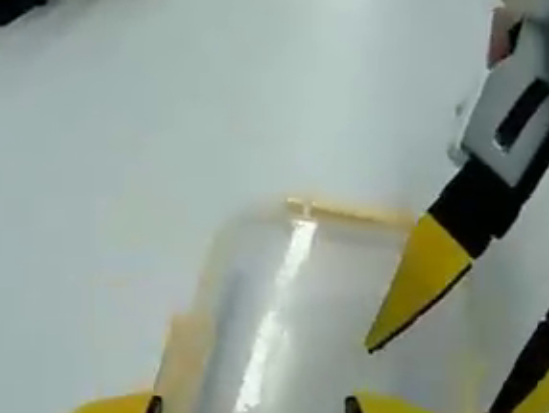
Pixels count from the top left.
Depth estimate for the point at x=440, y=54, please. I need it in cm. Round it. 36
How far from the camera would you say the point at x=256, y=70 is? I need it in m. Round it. 0.33
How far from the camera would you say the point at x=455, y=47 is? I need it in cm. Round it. 37
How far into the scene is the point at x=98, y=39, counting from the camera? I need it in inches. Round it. 14
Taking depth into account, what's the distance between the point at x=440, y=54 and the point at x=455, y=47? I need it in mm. 32
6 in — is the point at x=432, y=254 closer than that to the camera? Yes
